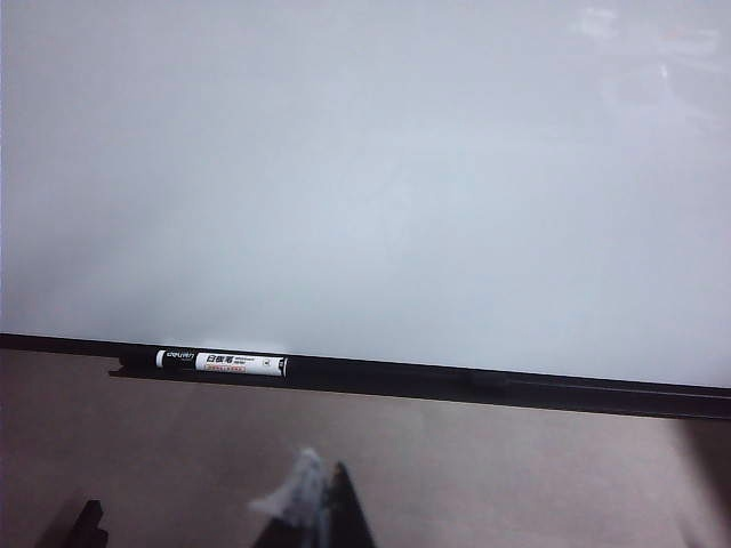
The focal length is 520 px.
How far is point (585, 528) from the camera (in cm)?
112.0
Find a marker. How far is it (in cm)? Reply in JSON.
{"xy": [217, 362], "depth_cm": 44.0}
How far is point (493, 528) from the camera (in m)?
1.110
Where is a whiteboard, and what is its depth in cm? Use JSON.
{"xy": [465, 183], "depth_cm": 37.2}
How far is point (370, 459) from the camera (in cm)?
125.6
